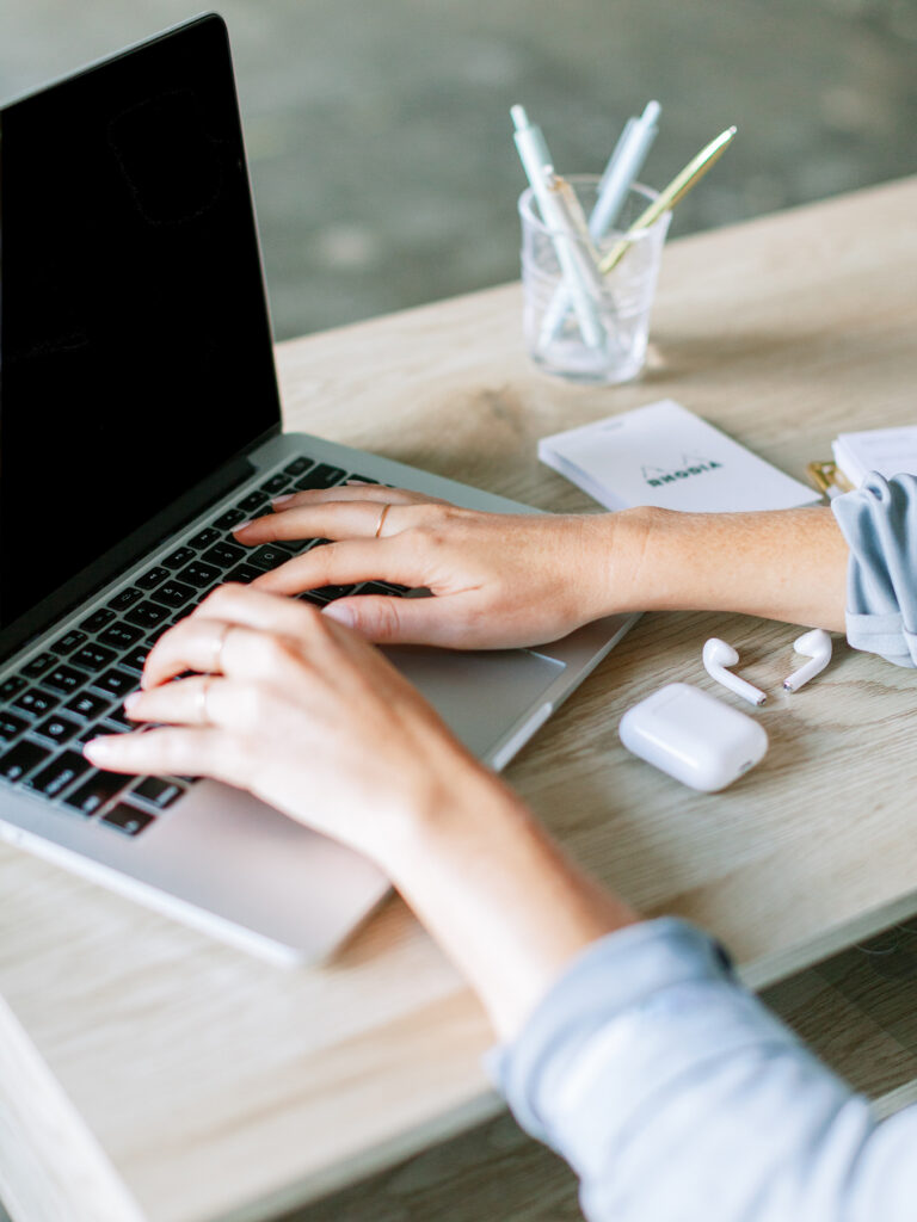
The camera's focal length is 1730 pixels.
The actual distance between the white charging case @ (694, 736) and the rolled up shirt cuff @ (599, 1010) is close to 122 millimeters.
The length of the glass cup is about 94 millimeters.
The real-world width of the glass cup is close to 59 millimeters.
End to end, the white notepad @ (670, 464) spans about 121 millimeters.
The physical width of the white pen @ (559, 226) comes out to 12 millimeters.
